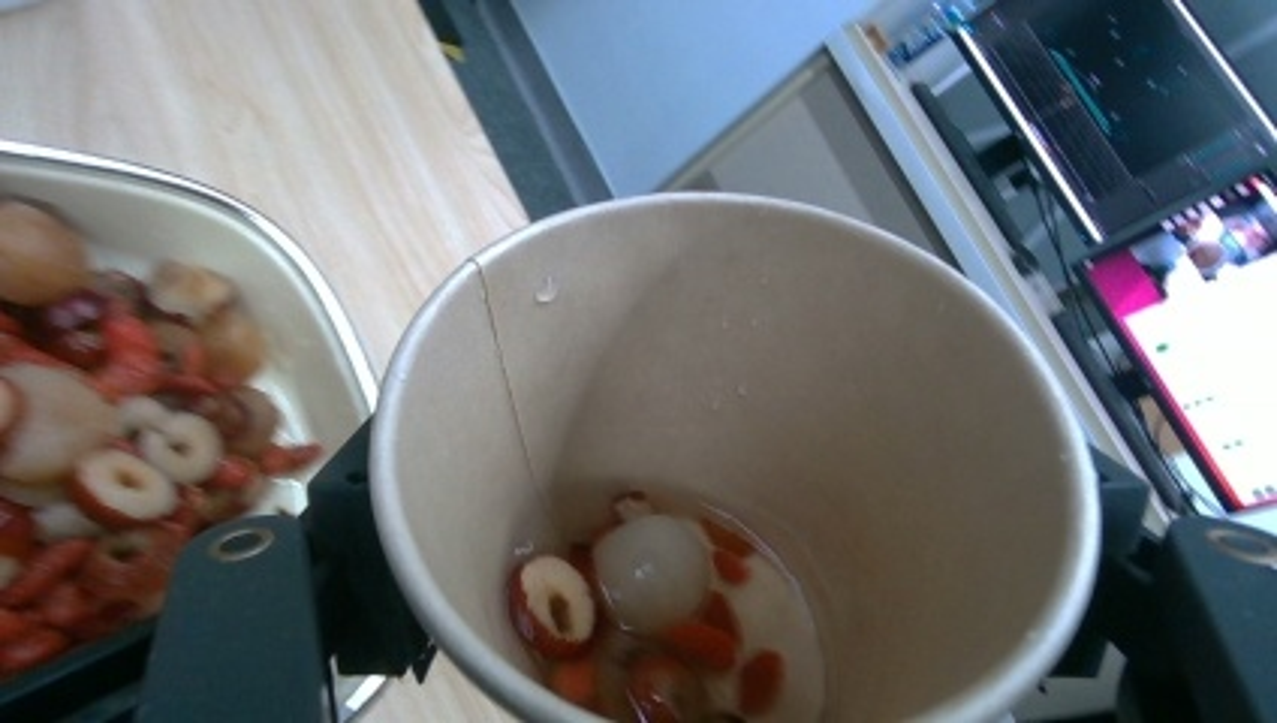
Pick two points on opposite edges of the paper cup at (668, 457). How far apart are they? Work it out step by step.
Actual size ≈ 7.5 cm
Opposite edges: (371, 457), (1088, 457)
Size in pixels = 1088 - 371 = 717 px
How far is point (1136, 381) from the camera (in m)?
1.449
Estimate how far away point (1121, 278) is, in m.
1.395
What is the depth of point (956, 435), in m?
0.087
